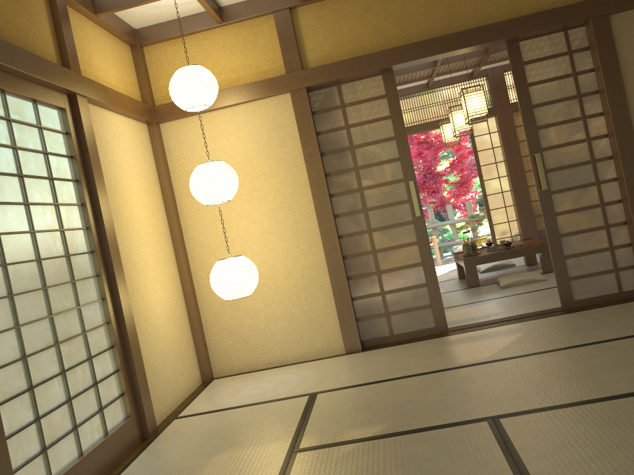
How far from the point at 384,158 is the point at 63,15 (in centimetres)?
266

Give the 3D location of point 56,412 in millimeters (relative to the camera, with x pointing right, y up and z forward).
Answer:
(-1305, -876, 3097)

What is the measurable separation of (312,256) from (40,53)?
101 inches

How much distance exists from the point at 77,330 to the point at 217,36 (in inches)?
112

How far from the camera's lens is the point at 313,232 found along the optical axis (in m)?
5.18

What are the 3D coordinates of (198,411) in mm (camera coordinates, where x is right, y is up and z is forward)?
(-822, -1206, 4294)

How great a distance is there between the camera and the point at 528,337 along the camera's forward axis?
4437 millimetres

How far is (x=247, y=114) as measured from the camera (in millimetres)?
5193

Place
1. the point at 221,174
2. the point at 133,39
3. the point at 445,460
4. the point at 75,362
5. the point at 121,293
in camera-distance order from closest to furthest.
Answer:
1. the point at 445,460
2. the point at 75,362
3. the point at 121,293
4. the point at 221,174
5. the point at 133,39

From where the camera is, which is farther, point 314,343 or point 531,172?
point 531,172

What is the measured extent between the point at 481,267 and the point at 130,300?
5.49 metres

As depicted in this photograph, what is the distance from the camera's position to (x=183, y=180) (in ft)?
17.3

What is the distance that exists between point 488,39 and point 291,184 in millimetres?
1957

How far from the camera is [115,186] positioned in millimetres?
4305

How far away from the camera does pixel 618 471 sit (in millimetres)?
2263

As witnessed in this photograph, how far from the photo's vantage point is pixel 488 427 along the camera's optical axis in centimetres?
293

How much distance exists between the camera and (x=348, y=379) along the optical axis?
4310 mm

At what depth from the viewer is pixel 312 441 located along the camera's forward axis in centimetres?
324

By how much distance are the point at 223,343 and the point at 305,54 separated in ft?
8.31

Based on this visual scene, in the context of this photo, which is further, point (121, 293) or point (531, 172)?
point (531, 172)

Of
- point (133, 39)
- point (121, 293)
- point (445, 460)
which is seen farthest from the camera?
point (133, 39)

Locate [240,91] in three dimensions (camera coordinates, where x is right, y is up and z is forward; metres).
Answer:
(-0.63, 1.22, 5.12)

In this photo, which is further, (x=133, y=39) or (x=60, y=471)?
(x=133, y=39)
